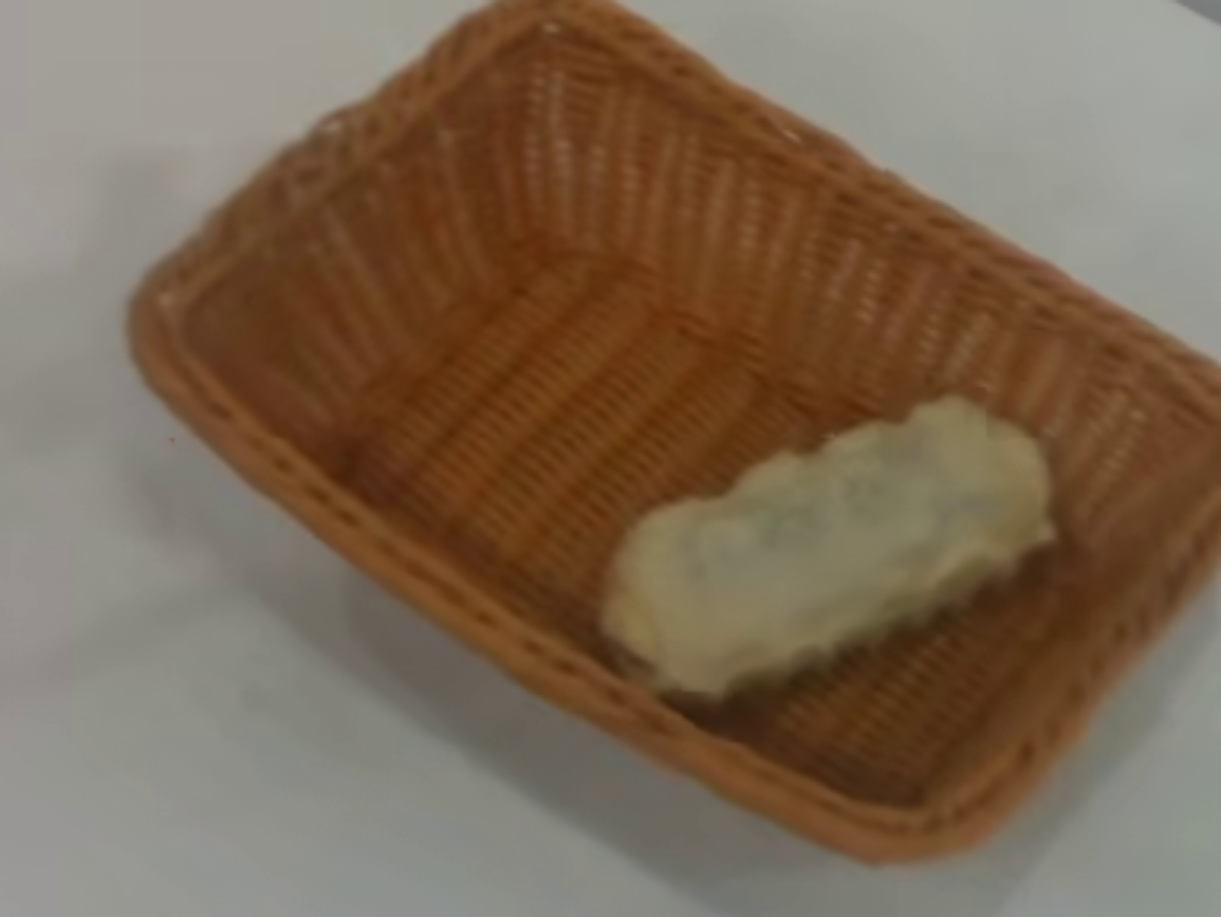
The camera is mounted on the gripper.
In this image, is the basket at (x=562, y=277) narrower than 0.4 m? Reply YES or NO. YES.
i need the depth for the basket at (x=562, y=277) 65.4 cm.
